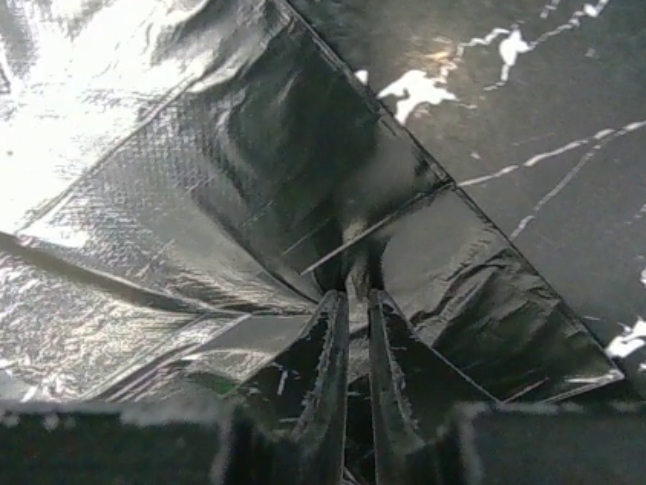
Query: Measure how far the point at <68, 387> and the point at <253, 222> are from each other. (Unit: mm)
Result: 74 millimeters.
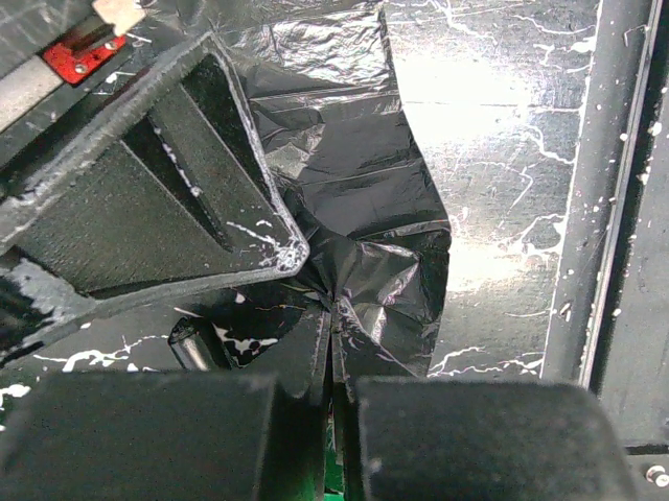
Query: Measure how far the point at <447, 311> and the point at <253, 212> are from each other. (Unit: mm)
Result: 167 millimeters.
